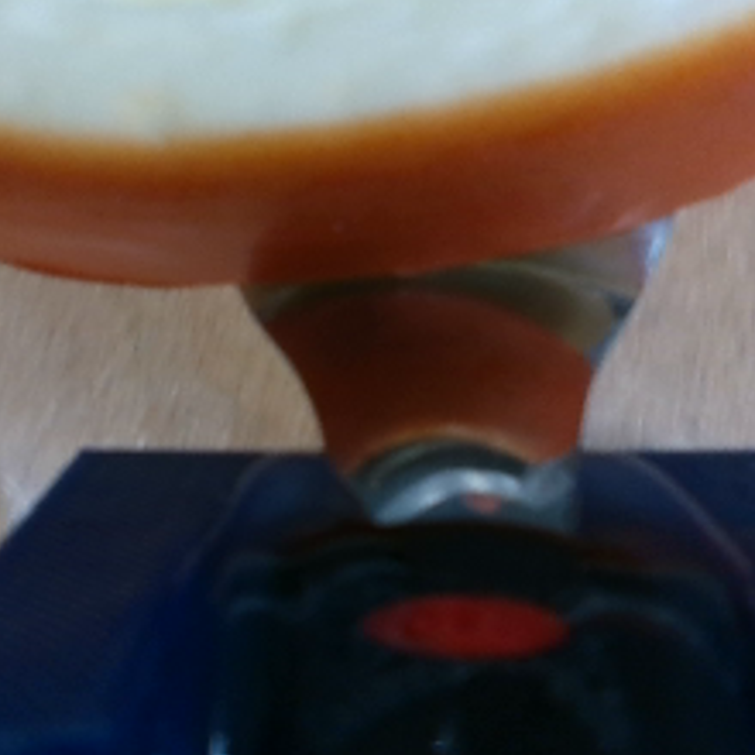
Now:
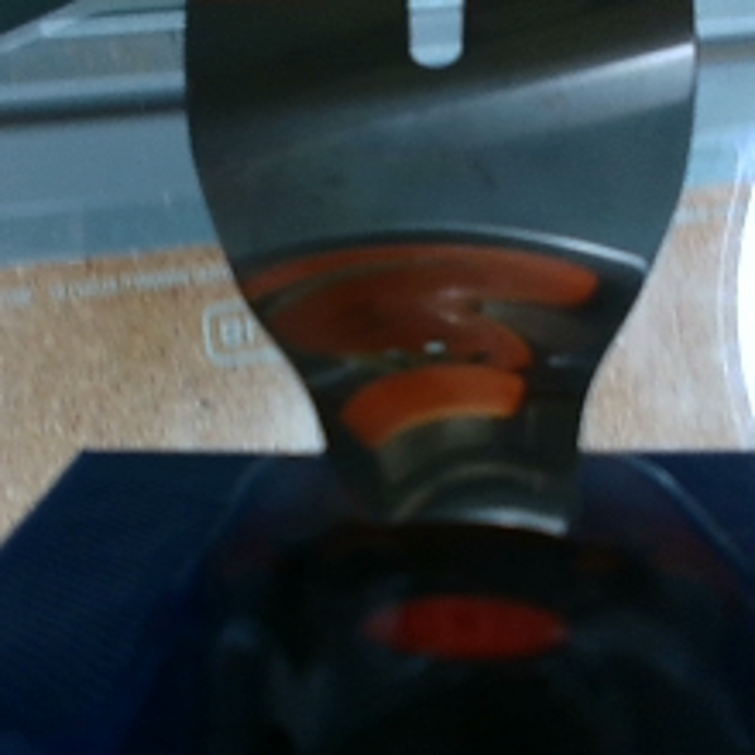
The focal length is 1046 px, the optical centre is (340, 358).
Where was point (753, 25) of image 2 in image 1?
out of view
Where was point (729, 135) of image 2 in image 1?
out of view
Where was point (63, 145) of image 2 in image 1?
out of view
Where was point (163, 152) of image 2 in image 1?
out of view
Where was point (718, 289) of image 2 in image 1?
out of view
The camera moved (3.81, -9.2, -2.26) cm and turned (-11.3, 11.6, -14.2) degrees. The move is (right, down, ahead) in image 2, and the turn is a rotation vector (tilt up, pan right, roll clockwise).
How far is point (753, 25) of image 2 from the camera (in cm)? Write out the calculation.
Match in image 1: out of view, so can't triangulate
Estimated depth ≈ 18.2 cm
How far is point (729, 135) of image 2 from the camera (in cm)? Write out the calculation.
Match in image 1: out of view, so can't triangulate
Estimated depth ≈ 20.0 cm
